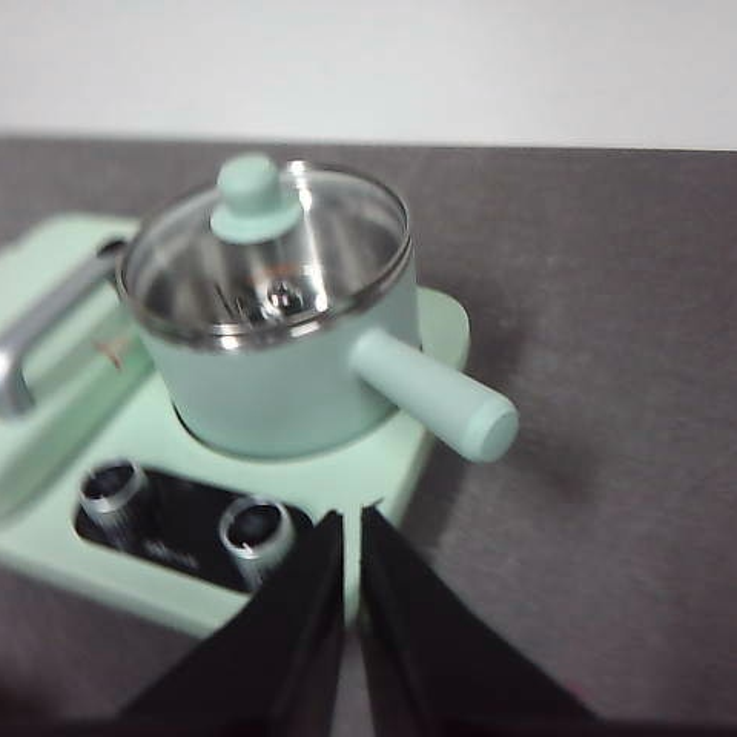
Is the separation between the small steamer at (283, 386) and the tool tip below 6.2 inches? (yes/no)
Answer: No
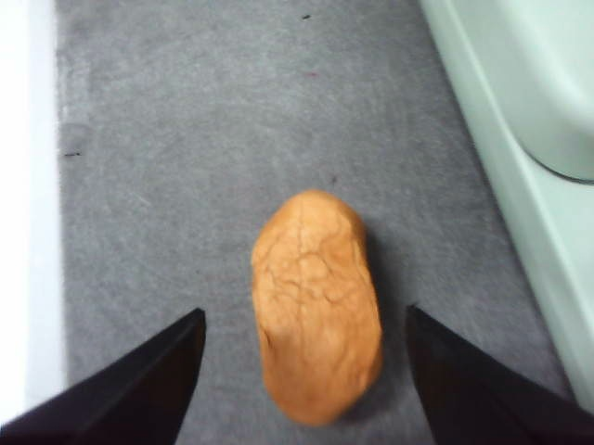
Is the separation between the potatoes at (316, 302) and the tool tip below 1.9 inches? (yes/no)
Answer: Yes
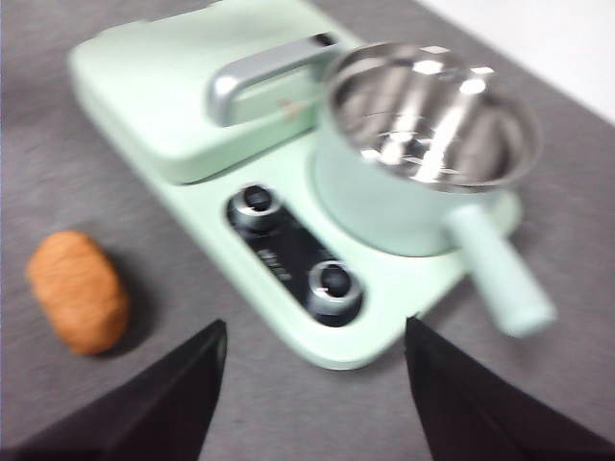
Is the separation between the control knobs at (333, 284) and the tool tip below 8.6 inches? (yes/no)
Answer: Yes
